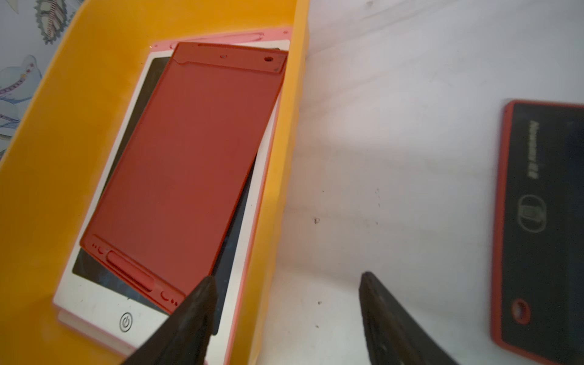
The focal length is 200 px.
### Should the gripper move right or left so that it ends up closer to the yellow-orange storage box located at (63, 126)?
left

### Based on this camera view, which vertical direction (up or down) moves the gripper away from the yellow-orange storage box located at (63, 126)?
down

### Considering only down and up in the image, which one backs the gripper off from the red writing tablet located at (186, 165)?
down

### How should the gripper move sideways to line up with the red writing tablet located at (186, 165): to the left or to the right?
left

